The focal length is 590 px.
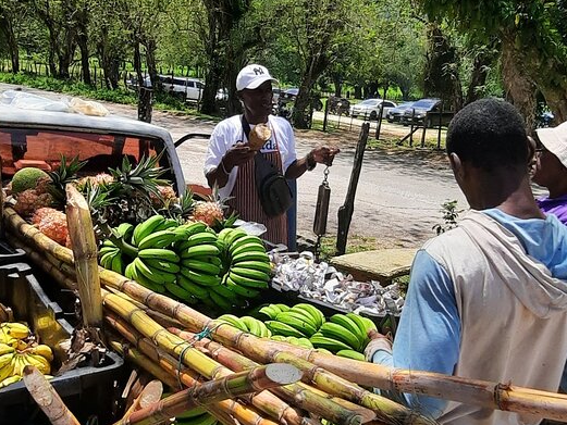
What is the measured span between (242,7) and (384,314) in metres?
22.8

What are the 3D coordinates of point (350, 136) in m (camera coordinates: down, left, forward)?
(-3.29, -2.91, 25.65)

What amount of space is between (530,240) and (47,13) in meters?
37.0

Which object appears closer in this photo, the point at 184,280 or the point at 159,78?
the point at 184,280

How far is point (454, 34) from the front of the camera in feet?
58.8

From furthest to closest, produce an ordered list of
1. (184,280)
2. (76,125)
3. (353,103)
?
1. (353,103)
2. (76,125)
3. (184,280)

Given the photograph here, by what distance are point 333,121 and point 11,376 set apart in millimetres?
29957

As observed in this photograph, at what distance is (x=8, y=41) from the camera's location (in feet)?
155

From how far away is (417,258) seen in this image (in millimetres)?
1844

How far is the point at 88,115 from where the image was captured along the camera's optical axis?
463cm

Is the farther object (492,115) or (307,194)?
(307,194)

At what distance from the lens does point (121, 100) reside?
3201cm

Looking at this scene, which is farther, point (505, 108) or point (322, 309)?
point (322, 309)

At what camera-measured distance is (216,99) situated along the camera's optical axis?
28.7 meters

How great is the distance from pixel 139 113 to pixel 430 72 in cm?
2023

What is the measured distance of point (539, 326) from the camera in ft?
6.08

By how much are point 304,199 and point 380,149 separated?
1073 centimetres

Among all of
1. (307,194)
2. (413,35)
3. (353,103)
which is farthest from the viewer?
(353,103)

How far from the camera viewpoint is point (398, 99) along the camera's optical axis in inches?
2569

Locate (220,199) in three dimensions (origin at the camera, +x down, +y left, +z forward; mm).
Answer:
(-91, 440, 4073)

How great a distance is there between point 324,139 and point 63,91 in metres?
19.5

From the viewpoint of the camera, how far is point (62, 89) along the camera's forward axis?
117 feet

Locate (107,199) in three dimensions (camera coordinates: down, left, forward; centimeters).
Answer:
(-7, 99, 324)
